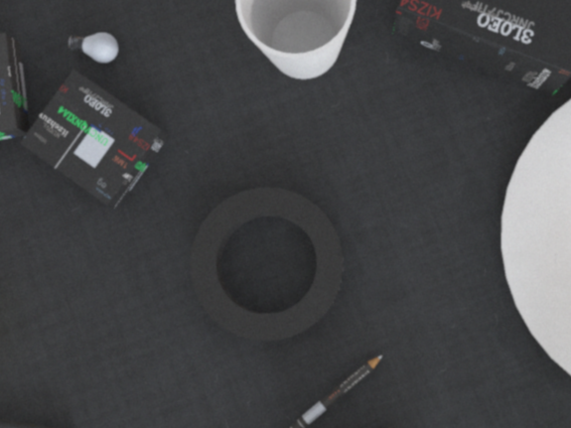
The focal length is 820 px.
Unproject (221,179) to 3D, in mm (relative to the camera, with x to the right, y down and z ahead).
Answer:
(-50, -27, 652)

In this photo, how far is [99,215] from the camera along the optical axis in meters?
0.657

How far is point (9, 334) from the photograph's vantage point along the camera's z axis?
0.653 m

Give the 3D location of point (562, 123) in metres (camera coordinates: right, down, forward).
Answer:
(0.210, -0.069, 0.621)

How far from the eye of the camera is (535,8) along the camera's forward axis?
583 mm

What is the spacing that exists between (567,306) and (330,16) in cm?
28.6

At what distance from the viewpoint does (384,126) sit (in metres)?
0.646

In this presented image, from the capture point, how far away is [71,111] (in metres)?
0.639

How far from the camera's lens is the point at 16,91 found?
2.137ft

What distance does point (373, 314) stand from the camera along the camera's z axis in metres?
0.632

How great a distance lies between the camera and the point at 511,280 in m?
0.611

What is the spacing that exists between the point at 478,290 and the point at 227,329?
0.193m

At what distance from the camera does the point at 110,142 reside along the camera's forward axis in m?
0.634

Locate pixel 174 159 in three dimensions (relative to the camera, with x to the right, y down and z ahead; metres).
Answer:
(-0.088, -0.043, 0.657)
